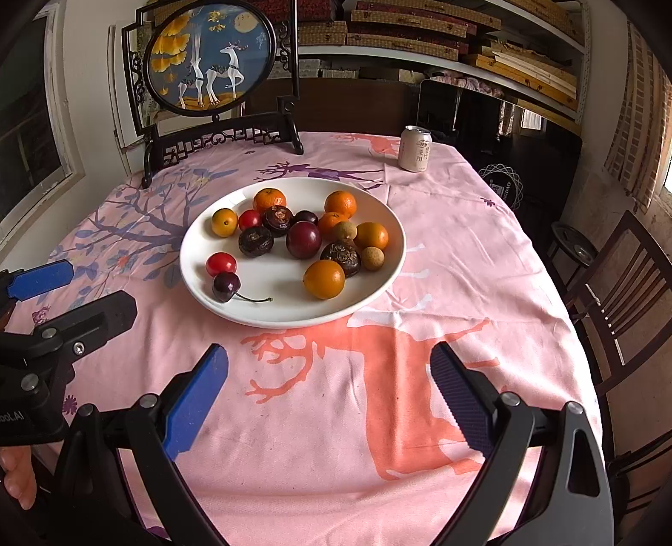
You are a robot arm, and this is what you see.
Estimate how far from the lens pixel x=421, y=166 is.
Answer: I'd estimate 48.8 cm.
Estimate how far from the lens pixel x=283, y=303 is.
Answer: I'd estimate 24.6 cm.
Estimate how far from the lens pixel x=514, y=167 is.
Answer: I'd estimate 99.4 cm.
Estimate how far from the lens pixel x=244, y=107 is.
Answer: I'd estimate 107.4 cm.
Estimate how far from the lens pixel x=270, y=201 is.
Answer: I'd estimate 32.1 cm.
